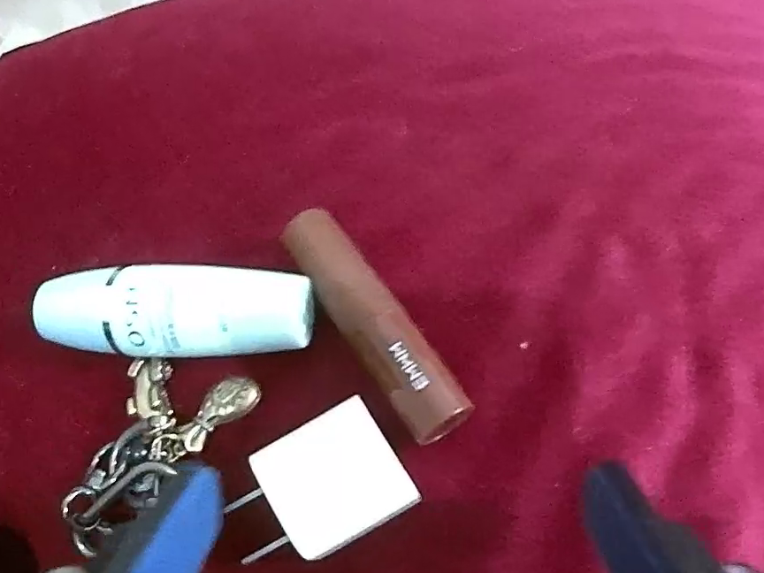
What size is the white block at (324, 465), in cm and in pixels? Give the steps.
Real size: about 2.7 cm
Endpoints: (302, 426), (364, 533)
Apparent size = sqrt((364 - 302)^2 + (533 - 426)^2) = 124 px
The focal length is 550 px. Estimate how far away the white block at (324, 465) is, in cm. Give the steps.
Depth = focal length * real size / apparent size = 550 * 2.7 / 124 = 12.0 cm
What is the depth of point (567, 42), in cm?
21.2
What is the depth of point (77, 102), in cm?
21.6
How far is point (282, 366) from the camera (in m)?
0.151
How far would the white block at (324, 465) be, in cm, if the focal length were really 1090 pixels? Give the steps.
Depth = focal length * real size / apparent size = 1090 * 2.7 / 124 = 23.7 cm
